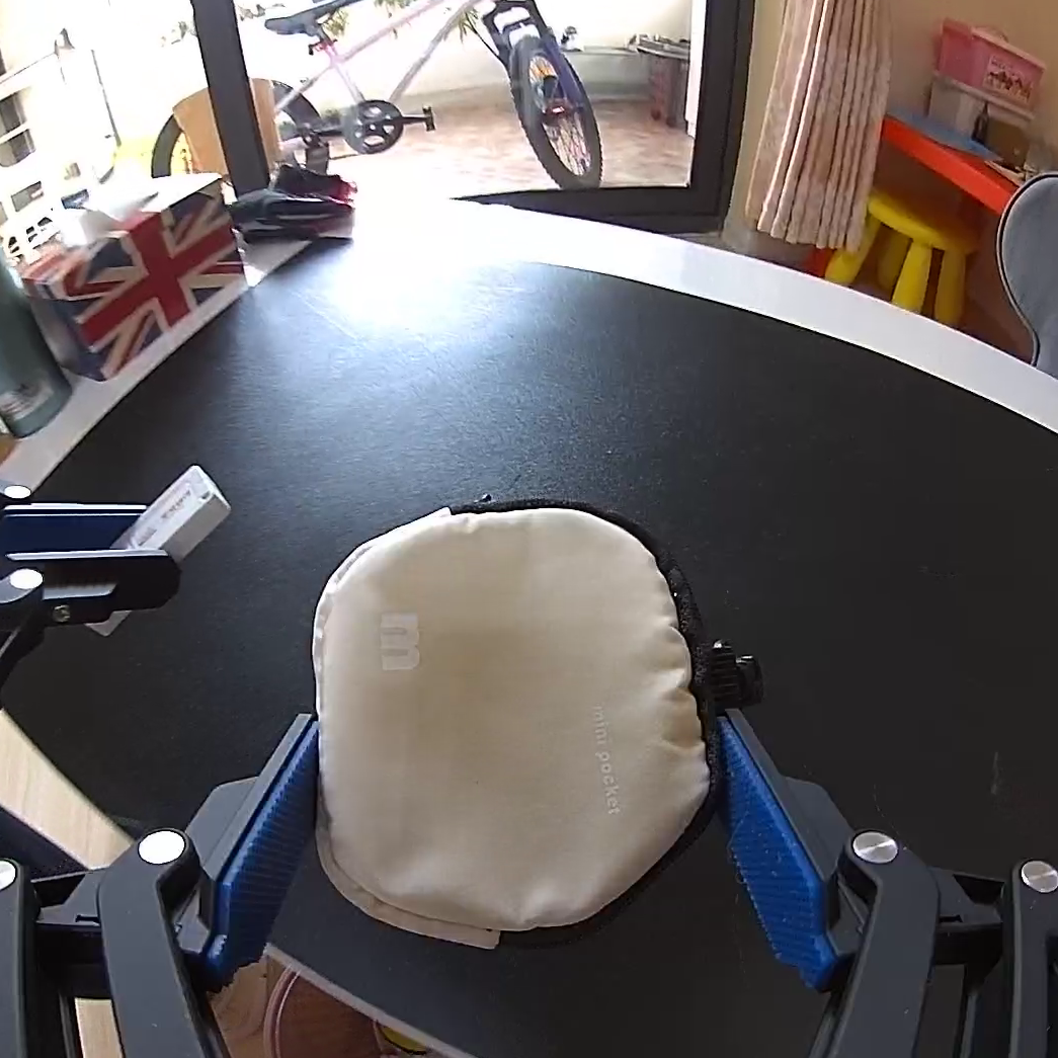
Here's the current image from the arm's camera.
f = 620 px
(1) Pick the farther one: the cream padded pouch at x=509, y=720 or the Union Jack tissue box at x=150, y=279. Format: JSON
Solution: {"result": "Union Jack tissue box"}
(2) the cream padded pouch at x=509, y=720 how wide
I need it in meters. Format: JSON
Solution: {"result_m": 0.068}
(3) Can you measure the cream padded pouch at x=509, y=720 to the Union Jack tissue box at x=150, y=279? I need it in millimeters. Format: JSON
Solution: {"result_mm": 455}
